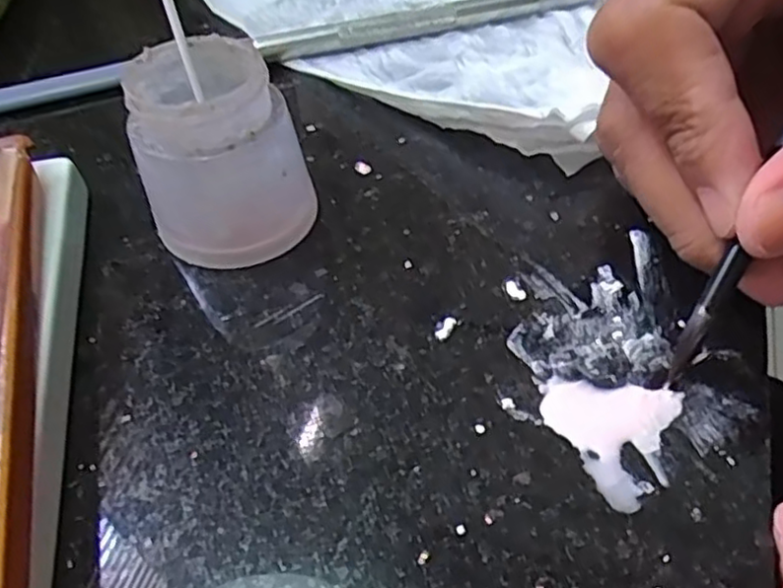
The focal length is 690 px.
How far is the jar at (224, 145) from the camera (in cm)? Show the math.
Edges: (171, 42), (246, 268)
Physical span ≈ 5.6 cm
Span in the image = √((246 - 171)² + (268 - 42)²) = 238 px
Distance = focal length × physical span / span in the image = 690 × 5.6 / 238 = 16.2 cm
